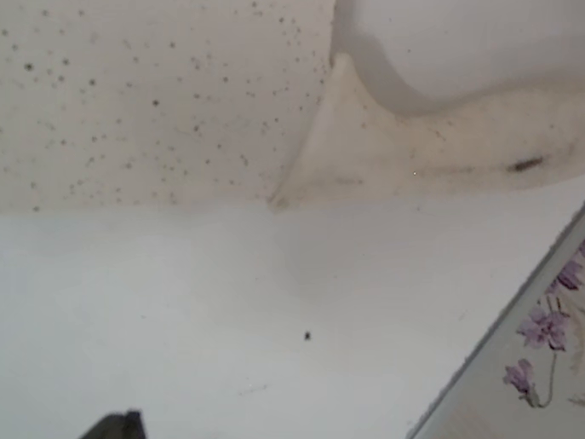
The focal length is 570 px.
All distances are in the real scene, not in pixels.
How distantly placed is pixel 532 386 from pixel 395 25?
229mm

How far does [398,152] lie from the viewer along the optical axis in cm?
14.2

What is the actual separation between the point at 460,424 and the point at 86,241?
0.824 feet

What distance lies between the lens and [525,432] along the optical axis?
0.961 feet

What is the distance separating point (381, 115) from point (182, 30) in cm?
5.0

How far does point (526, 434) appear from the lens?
11.49 inches

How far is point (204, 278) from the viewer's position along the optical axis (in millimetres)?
148

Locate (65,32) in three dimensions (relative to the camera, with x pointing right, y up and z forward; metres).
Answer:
(-0.041, 0.033, 0.109)

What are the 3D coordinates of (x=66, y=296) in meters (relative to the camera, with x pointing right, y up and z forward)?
(-0.047, -0.014, 0.136)

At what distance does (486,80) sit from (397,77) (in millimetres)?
31

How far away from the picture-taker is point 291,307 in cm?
16.5

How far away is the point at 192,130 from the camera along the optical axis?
12.9 centimetres

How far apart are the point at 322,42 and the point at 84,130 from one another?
0.172 feet

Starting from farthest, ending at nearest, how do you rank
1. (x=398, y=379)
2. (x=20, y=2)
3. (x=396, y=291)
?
(x=398, y=379) → (x=396, y=291) → (x=20, y=2)

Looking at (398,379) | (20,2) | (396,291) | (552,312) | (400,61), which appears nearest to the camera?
(20,2)

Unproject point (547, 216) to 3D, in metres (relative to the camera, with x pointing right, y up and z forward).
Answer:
(0.092, 0.001, 0.196)

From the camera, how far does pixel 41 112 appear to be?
115 millimetres

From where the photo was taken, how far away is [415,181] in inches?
5.84

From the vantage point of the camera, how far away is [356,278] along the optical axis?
0.17 m

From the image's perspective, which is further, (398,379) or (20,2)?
(398,379)

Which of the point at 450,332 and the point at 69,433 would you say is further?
the point at 450,332

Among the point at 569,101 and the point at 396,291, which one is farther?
the point at 396,291

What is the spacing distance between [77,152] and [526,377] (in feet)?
0.86
